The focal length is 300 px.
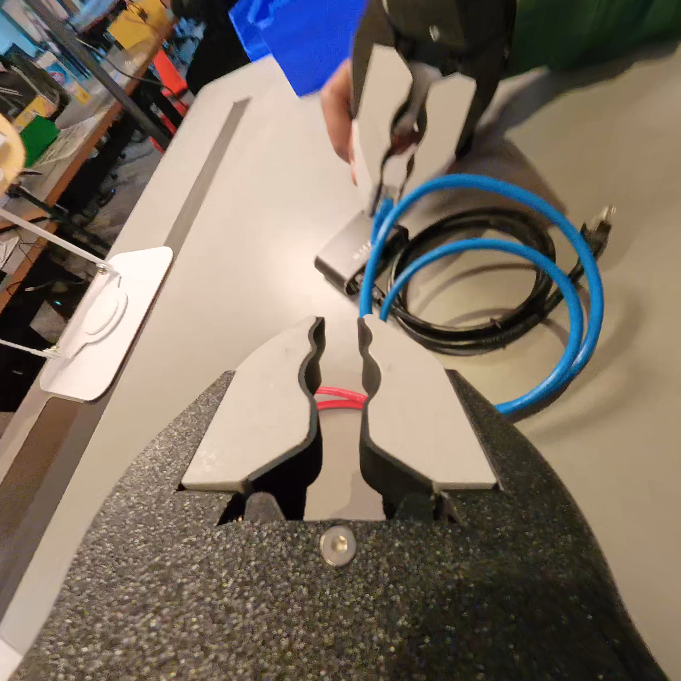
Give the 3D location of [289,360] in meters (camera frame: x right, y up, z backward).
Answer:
(-0.017, -0.007, -0.098)

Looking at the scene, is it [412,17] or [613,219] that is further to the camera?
[613,219]

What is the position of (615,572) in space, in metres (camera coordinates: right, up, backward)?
(0.132, -0.112, -0.142)

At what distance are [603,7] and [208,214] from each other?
44.4 centimetres

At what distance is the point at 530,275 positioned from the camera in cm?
21.7

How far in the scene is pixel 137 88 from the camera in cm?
160.0

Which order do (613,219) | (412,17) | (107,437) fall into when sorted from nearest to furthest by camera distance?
1. (412,17)
2. (613,219)
3. (107,437)

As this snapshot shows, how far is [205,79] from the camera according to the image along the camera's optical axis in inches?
75.16

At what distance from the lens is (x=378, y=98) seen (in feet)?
0.604

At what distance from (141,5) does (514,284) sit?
2.737 metres

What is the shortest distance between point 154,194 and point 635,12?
0.634 metres

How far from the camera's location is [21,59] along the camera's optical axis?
98.72 inches

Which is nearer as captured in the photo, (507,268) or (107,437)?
(507,268)

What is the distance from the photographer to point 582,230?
206 millimetres

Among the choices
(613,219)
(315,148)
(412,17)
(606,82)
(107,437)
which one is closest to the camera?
(412,17)

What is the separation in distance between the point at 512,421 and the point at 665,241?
0.153 metres

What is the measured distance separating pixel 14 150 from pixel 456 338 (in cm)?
54.2

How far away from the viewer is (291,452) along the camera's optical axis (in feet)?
0.225

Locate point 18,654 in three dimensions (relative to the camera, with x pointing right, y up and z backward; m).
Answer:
(-0.271, -0.264, -0.250)

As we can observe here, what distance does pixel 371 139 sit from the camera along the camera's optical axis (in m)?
0.188

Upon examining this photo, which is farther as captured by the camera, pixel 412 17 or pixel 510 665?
pixel 412 17

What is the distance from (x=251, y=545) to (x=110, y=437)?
36.2cm

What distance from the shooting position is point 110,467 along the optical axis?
30.0 centimetres
